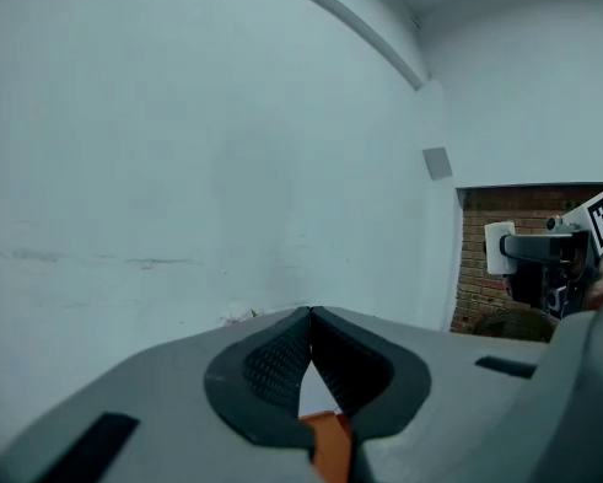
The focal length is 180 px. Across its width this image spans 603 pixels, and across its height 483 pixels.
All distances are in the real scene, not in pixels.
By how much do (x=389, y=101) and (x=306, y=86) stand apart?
55.3cm

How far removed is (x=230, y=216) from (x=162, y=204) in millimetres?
149

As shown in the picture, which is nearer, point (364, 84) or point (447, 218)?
point (364, 84)

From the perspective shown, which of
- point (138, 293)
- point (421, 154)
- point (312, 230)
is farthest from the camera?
point (421, 154)

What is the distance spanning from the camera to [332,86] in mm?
520

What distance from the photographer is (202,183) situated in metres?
0.367

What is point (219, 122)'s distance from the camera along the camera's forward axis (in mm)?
359

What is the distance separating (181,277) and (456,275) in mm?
1529

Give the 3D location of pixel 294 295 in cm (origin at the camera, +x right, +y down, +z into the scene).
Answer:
(-2.2, 15.8, 53.7)

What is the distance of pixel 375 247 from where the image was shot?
73.3 cm

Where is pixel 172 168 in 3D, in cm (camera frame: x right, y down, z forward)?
(-27.3, -14.5, 32.7)

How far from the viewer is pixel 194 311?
38.9 centimetres

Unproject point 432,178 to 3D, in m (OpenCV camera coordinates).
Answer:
(0.880, -0.399, 1.034)

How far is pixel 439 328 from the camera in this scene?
103.9 cm

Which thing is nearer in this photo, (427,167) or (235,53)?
(235,53)

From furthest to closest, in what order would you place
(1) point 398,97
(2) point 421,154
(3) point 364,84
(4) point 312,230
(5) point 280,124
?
1. (2) point 421,154
2. (1) point 398,97
3. (3) point 364,84
4. (4) point 312,230
5. (5) point 280,124

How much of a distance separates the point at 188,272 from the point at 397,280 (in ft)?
2.931

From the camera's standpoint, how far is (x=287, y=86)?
43.3cm

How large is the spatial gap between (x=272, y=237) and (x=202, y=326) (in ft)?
0.911

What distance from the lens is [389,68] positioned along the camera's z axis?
721 millimetres

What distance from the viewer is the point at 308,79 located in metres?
0.465

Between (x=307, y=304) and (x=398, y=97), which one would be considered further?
(x=398, y=97)

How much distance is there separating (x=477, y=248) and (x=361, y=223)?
102.4 centimetres
